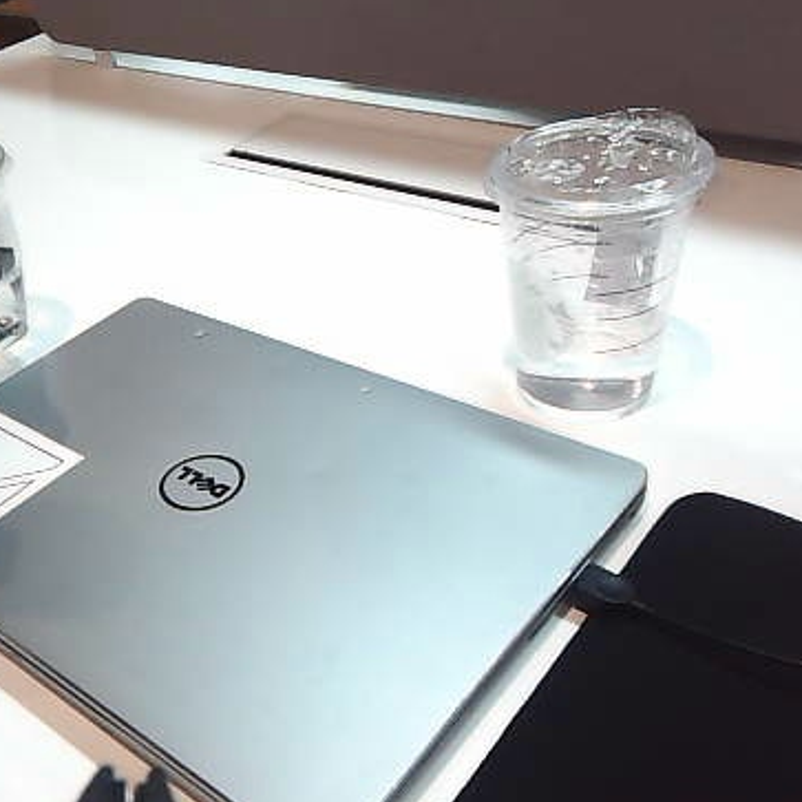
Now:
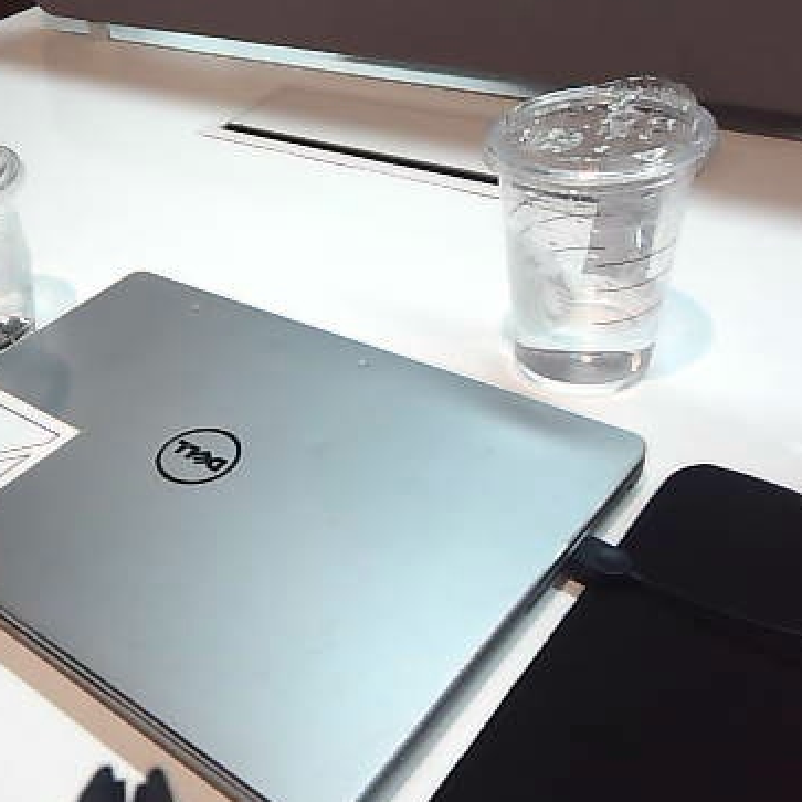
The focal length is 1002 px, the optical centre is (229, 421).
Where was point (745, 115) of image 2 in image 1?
[745, 144]
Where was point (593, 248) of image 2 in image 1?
[594, 277]
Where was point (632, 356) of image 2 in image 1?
[634, 384]
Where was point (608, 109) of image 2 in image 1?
[609, 140]
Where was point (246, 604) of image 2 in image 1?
[249, 631]
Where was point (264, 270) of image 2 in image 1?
[267, 296]
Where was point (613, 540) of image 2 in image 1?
[615, 568]
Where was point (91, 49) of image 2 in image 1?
[96, 77]
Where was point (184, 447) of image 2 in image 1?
[187, 473]
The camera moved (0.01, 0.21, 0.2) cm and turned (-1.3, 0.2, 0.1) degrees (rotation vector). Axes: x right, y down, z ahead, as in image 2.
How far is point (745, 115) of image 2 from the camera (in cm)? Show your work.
In image 1: (745, 144)
Lens distortion: small
Corrected for the turn = (745, 144) rotated by (1.3, -0.2, -0.1) degrees = (743, 119)
Disparity in y = 119 − 115 = 4 px, too small to triangulate
Depth by eye ≈ 68.9 cm
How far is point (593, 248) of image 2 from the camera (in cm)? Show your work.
In image 1: (594, 277)
Lens distortion: small
Corrected for the turn = (594, 277) rotated by (1.3, -0.2, -0.1) degrees = (591, 253)
Disparity in y = 253 − 248 = 5 px, too small to triangulate
Depth by eye ≈ 43.8 cm
